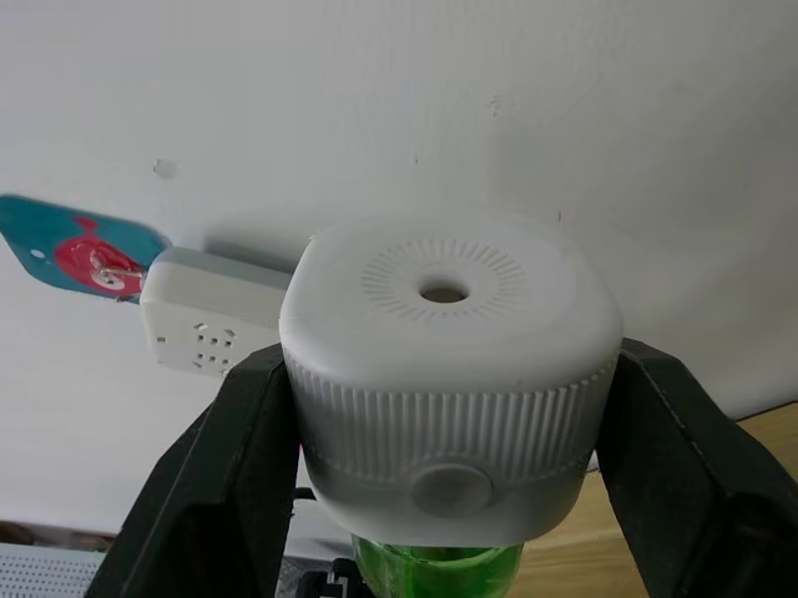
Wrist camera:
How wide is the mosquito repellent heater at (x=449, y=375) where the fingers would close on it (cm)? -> 4.9 centimeters.
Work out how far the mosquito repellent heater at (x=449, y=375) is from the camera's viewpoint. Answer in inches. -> 2.7 inches.
